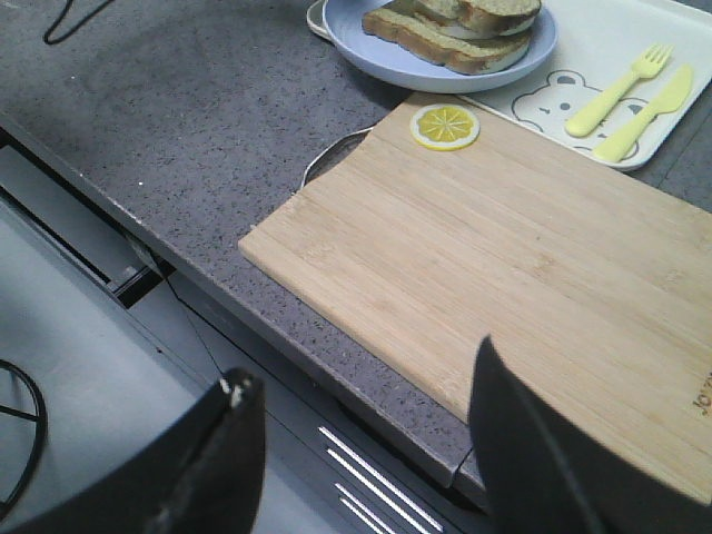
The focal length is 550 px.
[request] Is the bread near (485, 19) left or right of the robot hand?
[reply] right
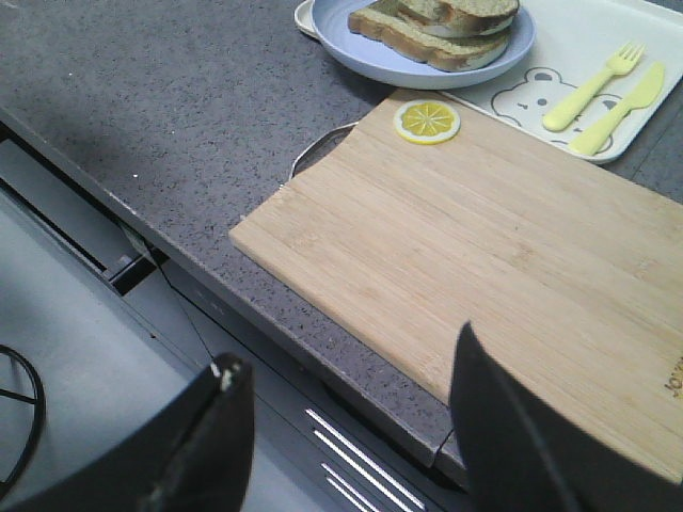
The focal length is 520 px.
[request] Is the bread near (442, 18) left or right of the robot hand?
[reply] right
